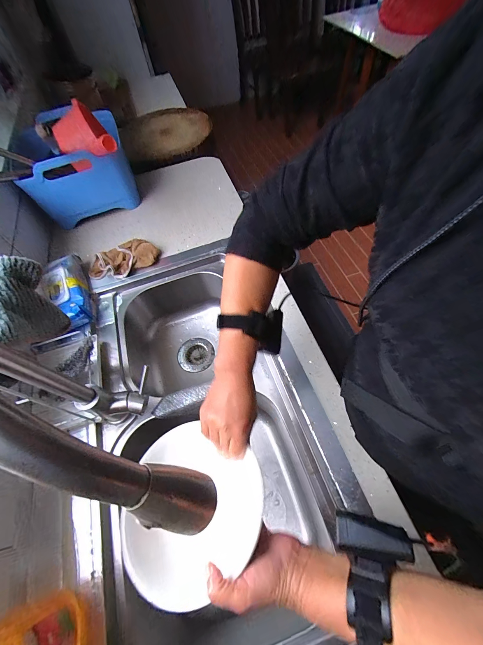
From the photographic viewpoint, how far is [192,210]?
814 millimetres

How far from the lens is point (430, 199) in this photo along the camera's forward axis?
0.198m

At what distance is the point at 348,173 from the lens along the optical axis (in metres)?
0.248

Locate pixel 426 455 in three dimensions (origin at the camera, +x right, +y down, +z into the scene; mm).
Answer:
(213, 152, 305)

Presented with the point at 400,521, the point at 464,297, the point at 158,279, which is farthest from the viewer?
the point at 158,279

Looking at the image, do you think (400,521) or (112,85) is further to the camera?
(112,85)

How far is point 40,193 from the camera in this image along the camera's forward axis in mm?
708

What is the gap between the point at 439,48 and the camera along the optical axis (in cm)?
17.3

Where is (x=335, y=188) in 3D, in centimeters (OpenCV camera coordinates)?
(9.3, -13.3, 26.3)

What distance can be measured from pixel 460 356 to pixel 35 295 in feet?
1.756

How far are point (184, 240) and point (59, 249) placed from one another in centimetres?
37.0

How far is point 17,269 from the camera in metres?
0.401

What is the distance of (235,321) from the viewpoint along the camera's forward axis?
36.5cm

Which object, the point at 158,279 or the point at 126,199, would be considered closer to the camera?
the point at 158,279

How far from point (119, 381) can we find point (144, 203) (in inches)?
22.29

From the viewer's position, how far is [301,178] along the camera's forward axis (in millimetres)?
281

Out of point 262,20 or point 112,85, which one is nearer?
point 112,85

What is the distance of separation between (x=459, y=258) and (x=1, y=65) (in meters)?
1.763

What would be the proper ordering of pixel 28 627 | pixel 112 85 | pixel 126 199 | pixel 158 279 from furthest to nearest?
pixel 112 85
pixel 126 199
pixel 158 279
pixel 28 627

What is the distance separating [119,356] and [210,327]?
27.2cm

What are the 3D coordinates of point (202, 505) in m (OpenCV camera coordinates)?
(-0.036, 0.169, 0.244)

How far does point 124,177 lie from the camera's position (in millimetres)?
788

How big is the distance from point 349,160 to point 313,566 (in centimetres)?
40.4
